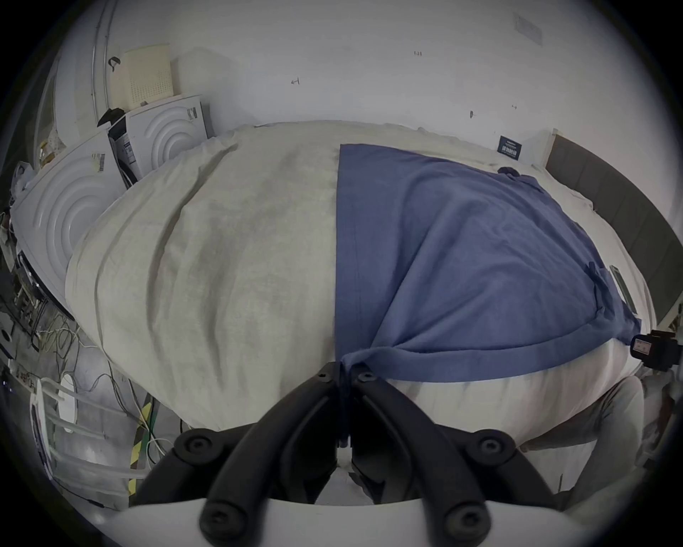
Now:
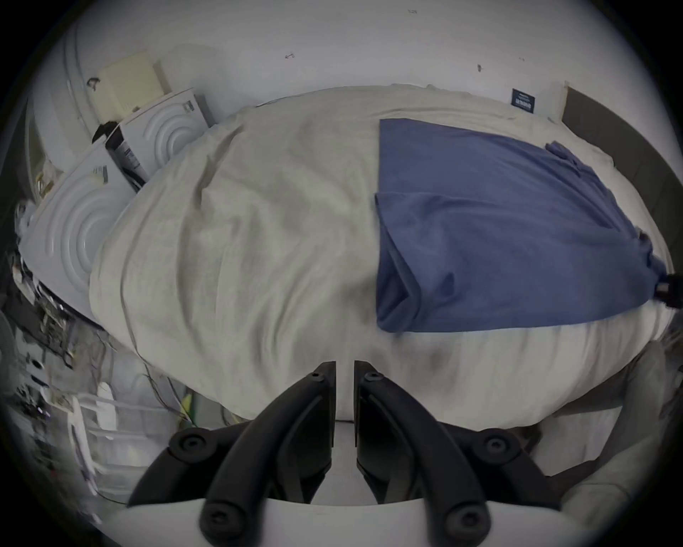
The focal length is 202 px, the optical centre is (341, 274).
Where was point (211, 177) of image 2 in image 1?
[197, 190]
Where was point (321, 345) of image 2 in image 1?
[268, 366]
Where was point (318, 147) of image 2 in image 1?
[299, 175]
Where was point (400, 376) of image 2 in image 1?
hidden
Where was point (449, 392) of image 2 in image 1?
hidden
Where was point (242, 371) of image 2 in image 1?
[193, 381]
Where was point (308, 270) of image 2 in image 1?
[266, 293]
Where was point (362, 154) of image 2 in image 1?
[338, 186]
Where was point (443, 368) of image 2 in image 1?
hidden
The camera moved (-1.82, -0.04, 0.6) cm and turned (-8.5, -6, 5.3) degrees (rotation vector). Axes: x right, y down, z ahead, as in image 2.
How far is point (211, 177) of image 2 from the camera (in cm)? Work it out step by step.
In image 1: (197, 190)
Lens distortion: too large to triangulate
Depth by eye ≈ 28.4 cm
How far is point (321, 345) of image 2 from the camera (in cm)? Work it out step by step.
In image 1: (268, 366)
Lens distortion: too large to triangulate
Depth by eye ≈ 13.3 cm
